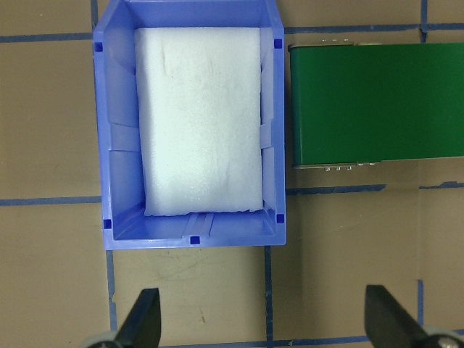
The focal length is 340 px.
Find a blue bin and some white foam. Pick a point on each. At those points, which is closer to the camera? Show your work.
Blue bin: at (127, 230), depth ≈ 40.5 cm
White foam: at (199, 74), depth ≈ 46.5 cm
Compare the depths: 40.5 < 46.5
Closer to the camera: blue bin
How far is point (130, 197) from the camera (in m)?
0.43
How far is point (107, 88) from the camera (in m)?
0.37
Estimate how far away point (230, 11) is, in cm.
44.1
